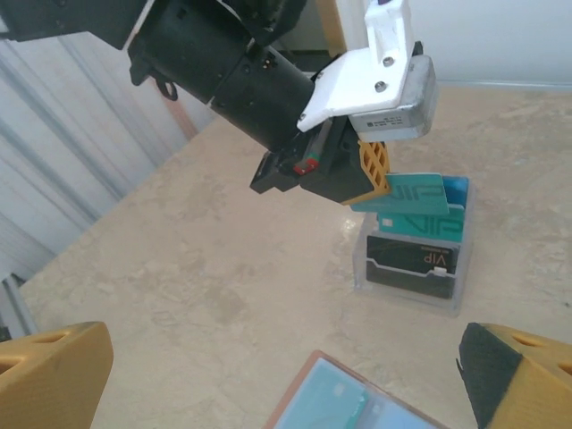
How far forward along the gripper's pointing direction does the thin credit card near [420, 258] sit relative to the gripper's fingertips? 22.2 cm or so.
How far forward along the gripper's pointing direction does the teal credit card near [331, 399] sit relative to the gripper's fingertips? 13.9 cm or so.
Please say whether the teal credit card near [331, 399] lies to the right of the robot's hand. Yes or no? Yes
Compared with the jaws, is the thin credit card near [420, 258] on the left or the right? Right, that's it.
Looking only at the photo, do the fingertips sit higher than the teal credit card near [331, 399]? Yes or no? Yes.
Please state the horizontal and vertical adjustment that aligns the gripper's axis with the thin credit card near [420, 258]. It's 13.1 cm to the right and 12.5 cm down in the gripper's frame.
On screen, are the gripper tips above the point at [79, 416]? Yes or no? Yes.
